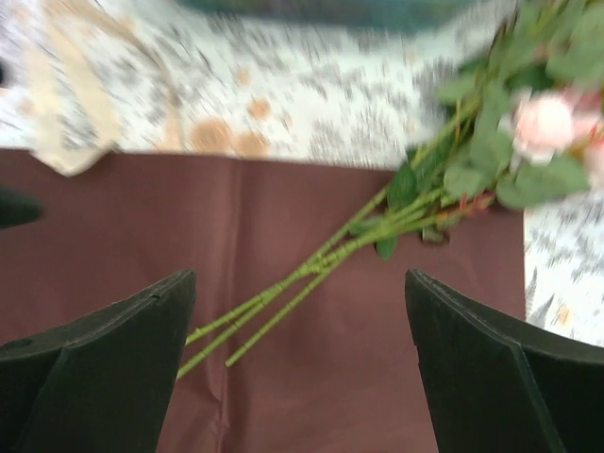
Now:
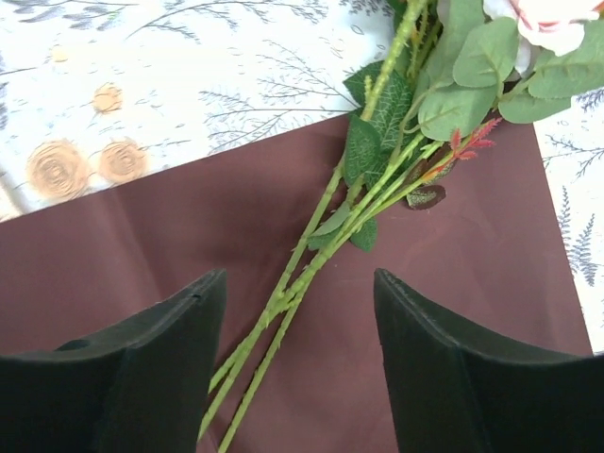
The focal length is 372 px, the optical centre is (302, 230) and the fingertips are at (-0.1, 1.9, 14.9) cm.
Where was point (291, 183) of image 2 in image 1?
[350, 196]
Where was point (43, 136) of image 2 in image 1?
[211, 115]
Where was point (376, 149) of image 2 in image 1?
[412, 189]
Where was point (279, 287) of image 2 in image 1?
[321, 250]
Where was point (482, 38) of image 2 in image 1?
[490, 138]
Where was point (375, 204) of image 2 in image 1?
[401, 222]
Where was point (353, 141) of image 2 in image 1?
[399, 176]
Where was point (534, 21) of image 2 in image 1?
[525, 140]
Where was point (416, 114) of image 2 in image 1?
[443, 174]
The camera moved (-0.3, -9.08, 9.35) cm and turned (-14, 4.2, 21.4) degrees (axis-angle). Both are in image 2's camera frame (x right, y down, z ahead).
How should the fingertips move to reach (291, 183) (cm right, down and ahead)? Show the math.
Same point in image 1: (350, 196)
Lens distortion: small
With the camera's turn undone = (350, 196) rotated by (14, -4.2, -21.4) degrees = (291, 92)
Disparity in y = 92 − 183 = -91 px
Pixels from centre = 92 − 230 = -138 px
Depth = (focal length × move down − pixels from centre × move ahead) / disparity = (372 × (-9.08) − (-138) × 9.35) / (-91) = (-3377.76 − (-1290.3)) / (-91) = -2087.46 / (-91) = 22.9 cm
Right of the camera = (x − centre x) × depth / focal length = (291 − 302) × 22.9 / 372 = -0.7 cm
Down from the camera = (y − centre y) × depth / focal length = (183 − 230) × 22.9 / 372 = -2.9 cm
Offset = (right, down, depth) − fingertips = (-0.7, -2.9, 22.9) − (-0.1, 1.9, 14.9) = (-0.6, -4.8, 8.0) cm
Between the fingers? no
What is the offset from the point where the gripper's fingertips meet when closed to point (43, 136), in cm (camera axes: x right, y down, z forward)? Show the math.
Same point in image 1: (211, 115)
Lens distortion: small
With the camera's turn undone = (211, 115) rotated by (14, -4.2, -21.4) degrees = (112, 57)
Disparity in y = 57 − 136 = -79 px
Pixels from centre = 57 − 230 = -173 px
Depth = (focal length × move down − pixels from centre × move ahead) / disparity = (372 × (-9.08) − (-173) × 9.35) / (-79) = (-3377.76 − (-1617.55)) / (-79) = -1760.21 / (-79) = 22.3 cm
Right of the camera ≈ -15.7 cm
Down from the camera ≈ -5.7 cm
Offset = (right, down, depth) − fingertips = (-15.7, -5.7, 22.3) − (-0.1, 1.9, 14.9) = (-15.6, -7.6, 7.4) cm
Between the fingers? no
